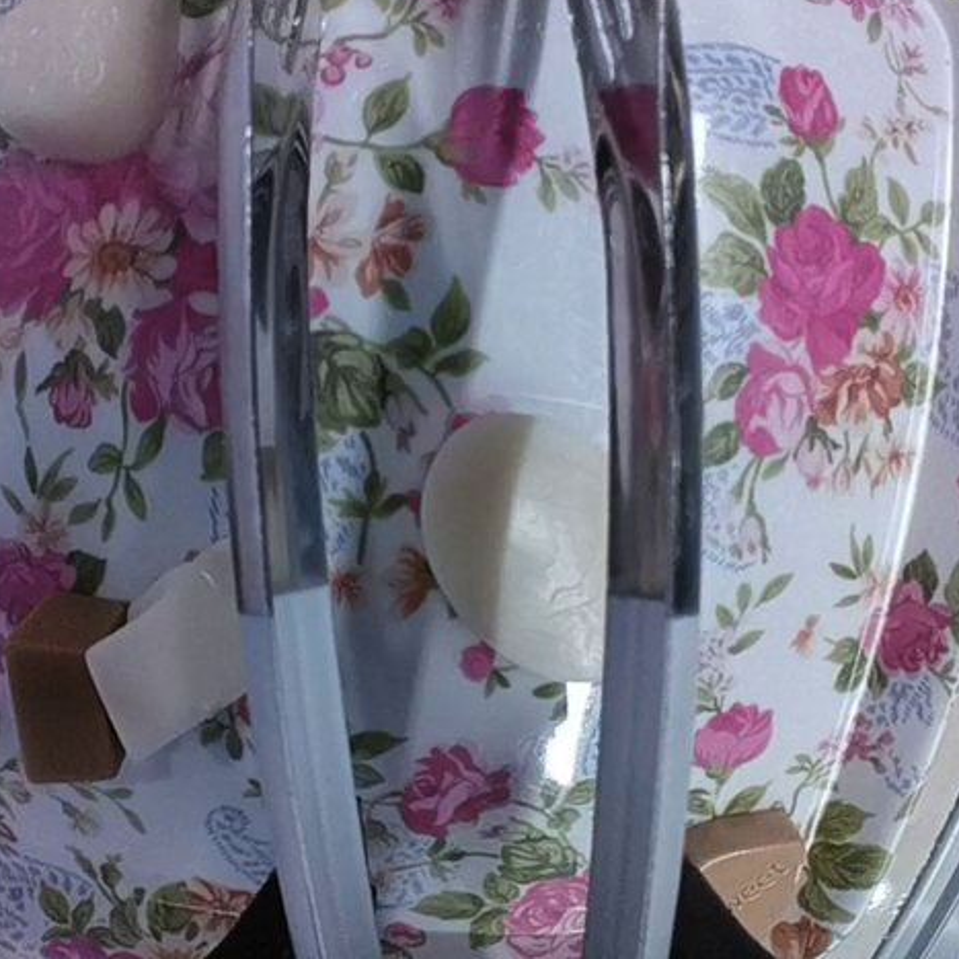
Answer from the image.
Prompt: After swapping the positions of the tan chocolate located at <750, 857> and the cream-white oval chocolate located at <514, 506> in an editor, which side of the cream-white oval chocolate located at <514, 506> is the tan chocolate located at <750, 857> on, left or right?
Response: Left

Prompt: Turn this photo 90° to the right: does the cream-white oval chocolate located at <514, 506> end up above or below the tan chocolate located at <750, 857>?
Response: Above

